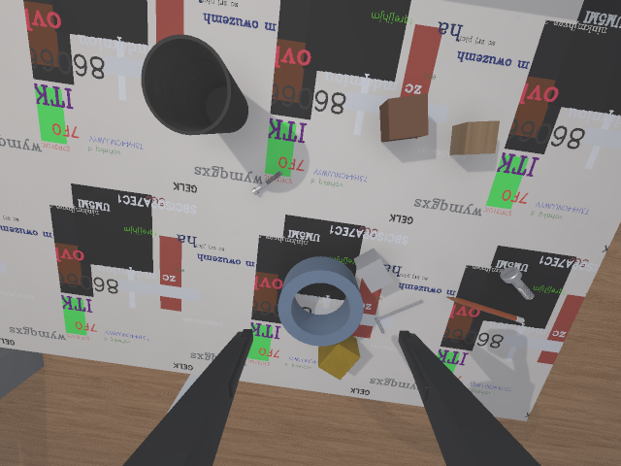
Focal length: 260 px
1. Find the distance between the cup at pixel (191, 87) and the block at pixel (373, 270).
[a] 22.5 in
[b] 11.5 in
b
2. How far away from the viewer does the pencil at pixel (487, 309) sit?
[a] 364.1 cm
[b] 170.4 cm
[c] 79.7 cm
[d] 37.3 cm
d
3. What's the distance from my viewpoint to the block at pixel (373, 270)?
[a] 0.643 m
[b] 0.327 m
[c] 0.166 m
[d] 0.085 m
b
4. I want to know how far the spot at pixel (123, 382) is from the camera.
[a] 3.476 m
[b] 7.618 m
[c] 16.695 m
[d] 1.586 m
d
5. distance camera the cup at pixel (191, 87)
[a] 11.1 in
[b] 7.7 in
a
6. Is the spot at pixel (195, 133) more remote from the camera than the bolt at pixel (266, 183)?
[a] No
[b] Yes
a
